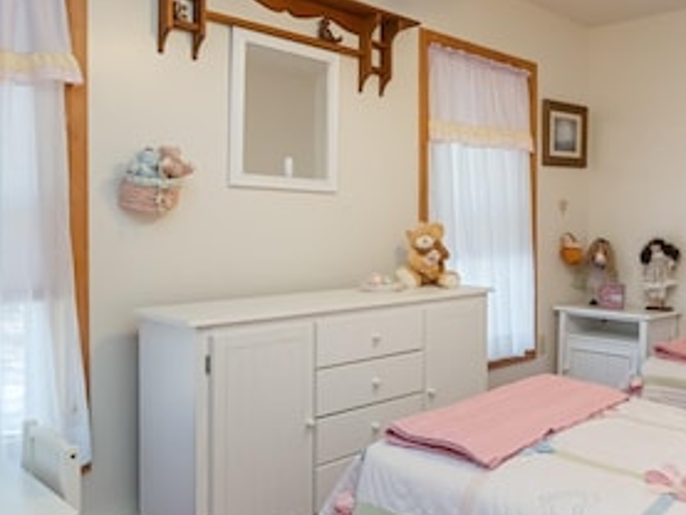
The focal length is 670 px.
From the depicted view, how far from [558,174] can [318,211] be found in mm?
1762

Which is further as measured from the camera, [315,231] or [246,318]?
[315,231]

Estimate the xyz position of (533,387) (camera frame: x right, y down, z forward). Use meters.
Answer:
(0.64, 0.43, 2.16)

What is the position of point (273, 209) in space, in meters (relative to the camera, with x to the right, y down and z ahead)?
(-0.25, -0.20, 2.82)

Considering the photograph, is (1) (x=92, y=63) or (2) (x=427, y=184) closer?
(1) (x=92, y=63)

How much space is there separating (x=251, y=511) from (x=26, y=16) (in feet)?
5.51

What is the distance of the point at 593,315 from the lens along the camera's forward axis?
365cm

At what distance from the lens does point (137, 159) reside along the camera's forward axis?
2453mm

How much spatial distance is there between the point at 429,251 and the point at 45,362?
4.95 feet

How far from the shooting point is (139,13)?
8.17 feet

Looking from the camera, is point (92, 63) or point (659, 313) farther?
point (659, 313)

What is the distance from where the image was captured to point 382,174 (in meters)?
3.15

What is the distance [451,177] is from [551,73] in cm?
109

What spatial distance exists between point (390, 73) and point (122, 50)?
3.75 ft

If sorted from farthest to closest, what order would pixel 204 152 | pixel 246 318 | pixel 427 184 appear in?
pixel 427 184 → pixel 204 152 → pixel 246 318

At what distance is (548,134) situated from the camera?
386cm

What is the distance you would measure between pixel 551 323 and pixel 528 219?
674mm

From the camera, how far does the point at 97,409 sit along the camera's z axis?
2479 millimetres

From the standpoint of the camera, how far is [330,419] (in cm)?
243

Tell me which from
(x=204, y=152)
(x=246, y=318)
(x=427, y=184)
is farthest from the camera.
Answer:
(x=427, y=184)

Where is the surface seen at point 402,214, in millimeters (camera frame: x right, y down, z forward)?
(307, -212, 3223)

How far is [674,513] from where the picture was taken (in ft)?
4.31

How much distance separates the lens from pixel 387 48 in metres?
3.06
